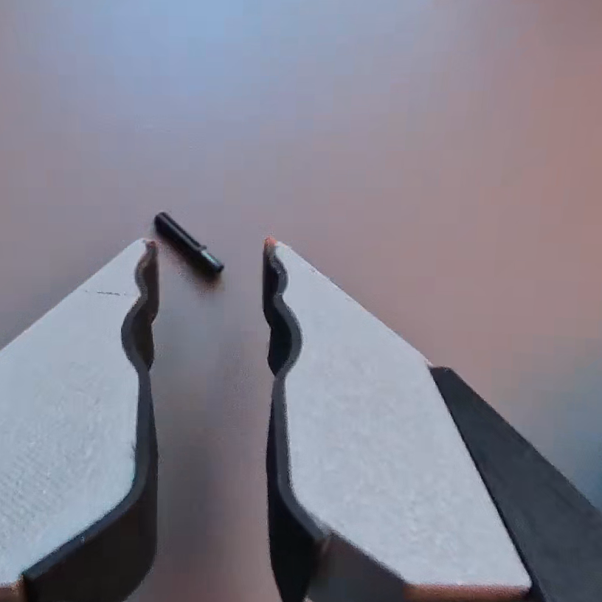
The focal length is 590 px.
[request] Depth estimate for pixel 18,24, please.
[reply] 0.173 m
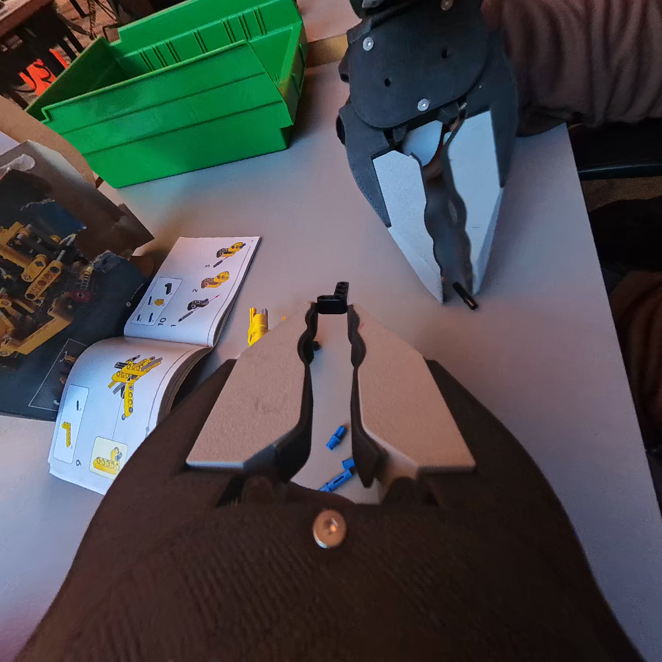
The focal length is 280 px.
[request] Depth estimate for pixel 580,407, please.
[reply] 0.153 m
